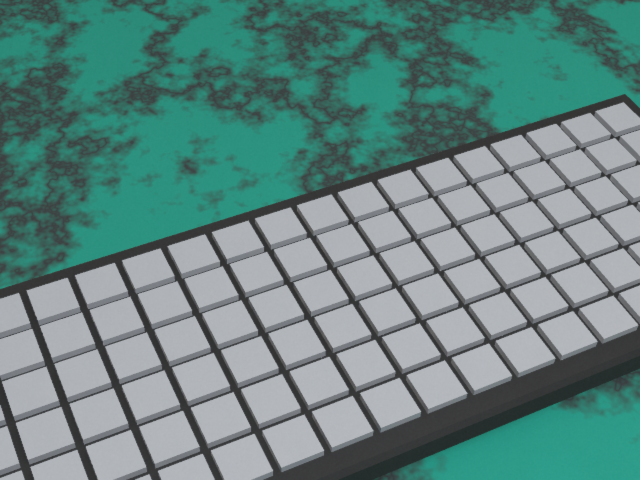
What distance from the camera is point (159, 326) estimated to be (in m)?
0.399

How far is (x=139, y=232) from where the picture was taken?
45.1cm

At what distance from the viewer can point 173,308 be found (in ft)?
1.316

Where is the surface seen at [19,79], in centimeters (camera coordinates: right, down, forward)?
(-14.7, -7.9, 51.8)

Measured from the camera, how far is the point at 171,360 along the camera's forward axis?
385 millimetres

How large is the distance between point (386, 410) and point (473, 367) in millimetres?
38

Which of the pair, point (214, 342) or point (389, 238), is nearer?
point (214, 342)

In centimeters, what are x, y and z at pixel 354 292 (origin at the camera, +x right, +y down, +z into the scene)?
(1.3, 2.0, 40.9)

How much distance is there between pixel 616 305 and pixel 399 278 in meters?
0.084

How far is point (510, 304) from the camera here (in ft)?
1.338

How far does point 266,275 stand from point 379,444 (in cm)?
8.5

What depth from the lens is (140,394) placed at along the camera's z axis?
0.374 meters

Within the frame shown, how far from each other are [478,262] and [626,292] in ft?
0.192

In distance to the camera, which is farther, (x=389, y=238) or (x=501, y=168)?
(x=501, y=168)

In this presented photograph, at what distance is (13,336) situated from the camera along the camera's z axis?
15.35 inches

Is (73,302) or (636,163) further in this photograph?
(636,163)

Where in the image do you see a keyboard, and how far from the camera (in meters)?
(339,319), 0.400 meters

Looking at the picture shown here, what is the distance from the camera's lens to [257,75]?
1.727 feet
